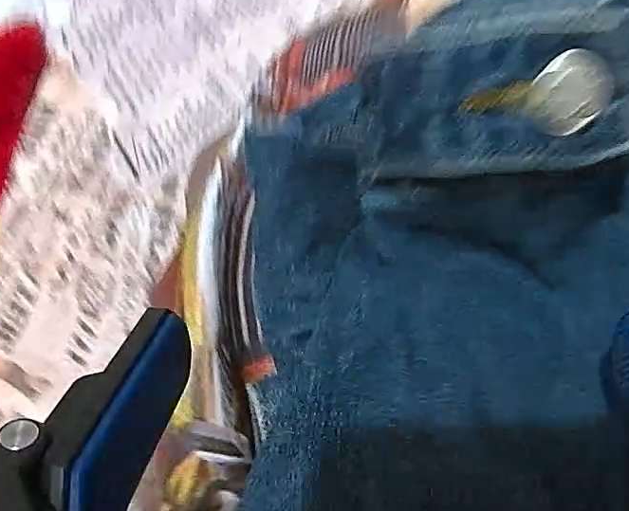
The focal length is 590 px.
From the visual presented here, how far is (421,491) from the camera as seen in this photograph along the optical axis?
115 mm

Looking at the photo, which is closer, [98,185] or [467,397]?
[467,397]

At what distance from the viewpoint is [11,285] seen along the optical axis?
0.713 ft

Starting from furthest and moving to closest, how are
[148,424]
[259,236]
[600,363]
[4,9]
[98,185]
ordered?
[4,9]
[98,185]
[259,236]
[600,363]
[148,424]

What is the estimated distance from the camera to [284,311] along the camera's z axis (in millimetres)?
155

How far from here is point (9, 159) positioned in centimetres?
32.0

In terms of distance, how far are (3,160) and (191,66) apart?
0.155 metres

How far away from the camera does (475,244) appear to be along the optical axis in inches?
5.65

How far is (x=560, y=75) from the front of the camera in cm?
11.8

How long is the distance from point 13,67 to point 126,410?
32.6cm

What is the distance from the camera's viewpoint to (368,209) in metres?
0.156

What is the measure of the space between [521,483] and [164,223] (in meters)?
0.150

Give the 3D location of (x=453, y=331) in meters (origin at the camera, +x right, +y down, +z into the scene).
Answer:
(0.032, 0.018, 0.134)

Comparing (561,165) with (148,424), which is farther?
(561,165)

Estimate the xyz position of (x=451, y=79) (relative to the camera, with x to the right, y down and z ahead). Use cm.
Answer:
(3.2, -4.1, 13.0)

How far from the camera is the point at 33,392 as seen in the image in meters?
0.196

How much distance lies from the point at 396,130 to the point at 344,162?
22 millimetres

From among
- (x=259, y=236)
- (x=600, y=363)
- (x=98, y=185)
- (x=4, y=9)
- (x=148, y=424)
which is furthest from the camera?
(x=4, y=9)

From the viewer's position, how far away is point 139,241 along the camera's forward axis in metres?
0.212

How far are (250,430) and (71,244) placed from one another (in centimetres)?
10.9

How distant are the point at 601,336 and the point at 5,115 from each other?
349mm

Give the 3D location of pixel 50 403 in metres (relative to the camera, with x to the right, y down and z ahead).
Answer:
(-0.097, 0.057, 0.195)
